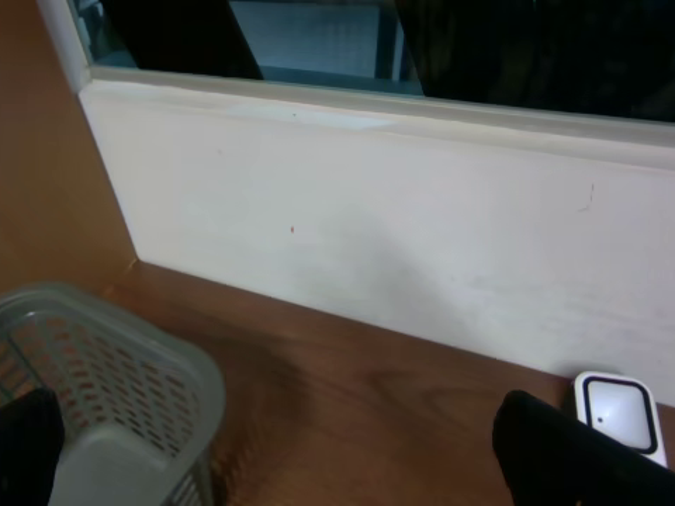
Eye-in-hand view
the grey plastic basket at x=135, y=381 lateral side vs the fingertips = Left.
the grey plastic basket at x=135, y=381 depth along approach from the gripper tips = 12.5 inches.
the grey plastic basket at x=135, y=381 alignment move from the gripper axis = 6.1 inches to the left / 10.9 inches down.
